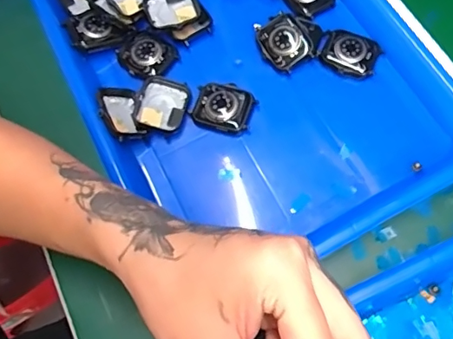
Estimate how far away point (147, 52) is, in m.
0.403
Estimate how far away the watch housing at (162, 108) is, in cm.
38.3
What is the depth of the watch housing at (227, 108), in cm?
38.1
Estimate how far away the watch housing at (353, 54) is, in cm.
40.2
